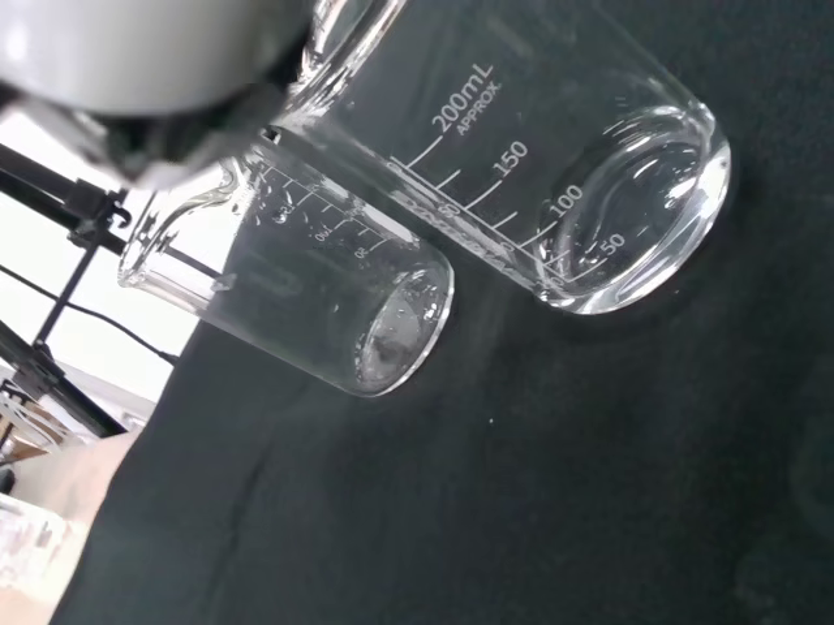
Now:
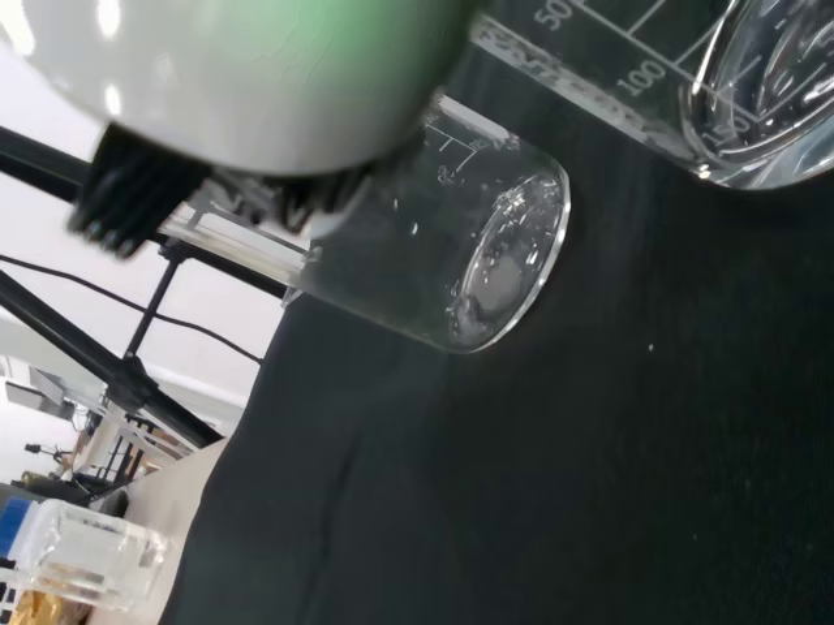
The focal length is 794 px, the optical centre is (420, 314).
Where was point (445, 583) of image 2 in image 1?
[332, 574]
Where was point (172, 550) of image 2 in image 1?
[71, 532]
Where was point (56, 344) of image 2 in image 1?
out of view
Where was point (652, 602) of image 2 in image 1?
[470, 591]
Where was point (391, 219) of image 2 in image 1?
[316, 290]
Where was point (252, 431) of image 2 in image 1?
[162, 429]
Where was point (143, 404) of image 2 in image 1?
[49, 390]
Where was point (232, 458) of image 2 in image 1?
[140, 453]
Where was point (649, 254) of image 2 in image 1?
[499, 348]
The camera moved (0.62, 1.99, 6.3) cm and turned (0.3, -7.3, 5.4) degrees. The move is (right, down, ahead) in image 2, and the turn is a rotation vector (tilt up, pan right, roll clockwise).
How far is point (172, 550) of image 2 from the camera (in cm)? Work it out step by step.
Same point in image 1: (71, 532)
Lens distortion: small
Corrected for the turn = (71, 532) rotated by (-0.3, 7.3, -5.4) degrees = (206, 553)
Shift in x = 206 − 172 = 34 px
Pixels from centre = 206 − 420 = -214 px
Depth = (focal length × move right − pixels from centre × move ahead) / shift = (794 × 0.62 − (-214) × 6.3) / 34 = (492.28 − (-1348.2)) / 34 = 1840.48 / 34 = 54.1 cm
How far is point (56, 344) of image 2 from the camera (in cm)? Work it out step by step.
Same point in image 1: out of view, so can't triangulate
Depth by eye ≈ 63.0 cm
